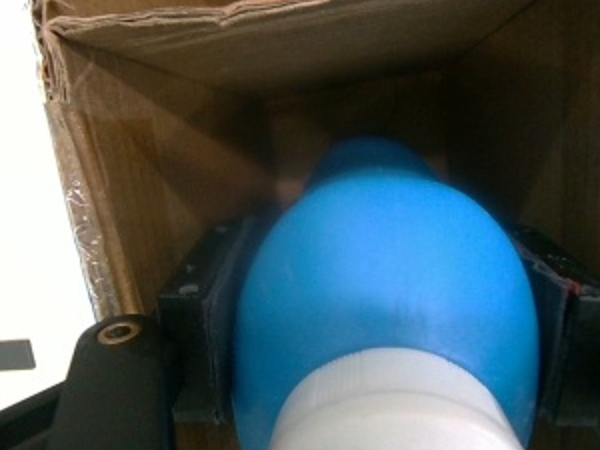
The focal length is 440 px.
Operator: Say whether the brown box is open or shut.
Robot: The brown box is open.
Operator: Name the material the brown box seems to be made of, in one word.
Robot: Cardboard
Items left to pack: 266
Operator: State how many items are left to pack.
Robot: There are 266 items left to pack.
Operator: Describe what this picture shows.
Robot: A black gripper holds a smooth blue object with a white end over or inside an open brown box.
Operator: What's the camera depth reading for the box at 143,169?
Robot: 4.1 in
